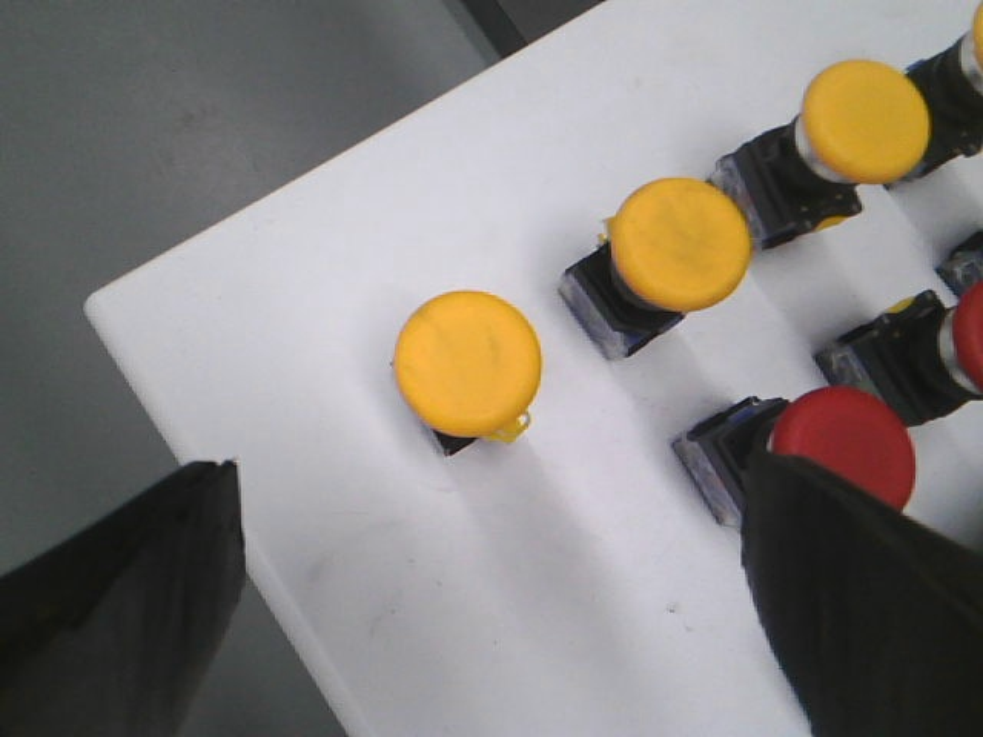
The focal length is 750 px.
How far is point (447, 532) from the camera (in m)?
0.253
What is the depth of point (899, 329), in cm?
24.2
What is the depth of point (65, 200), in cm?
100.6
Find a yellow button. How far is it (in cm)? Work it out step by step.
Pixel: (681, 238)
Edges: (630, 195), (728, 293)
Size in pixels = sqrt((728 - 630)^2 + (293 - 195)^2) = 139 px
Actual size: about 3.7 cm
Distance from the camera = focal length * actual size / size in pixels = 750 * 3.7 / 139 = 20.0 cm
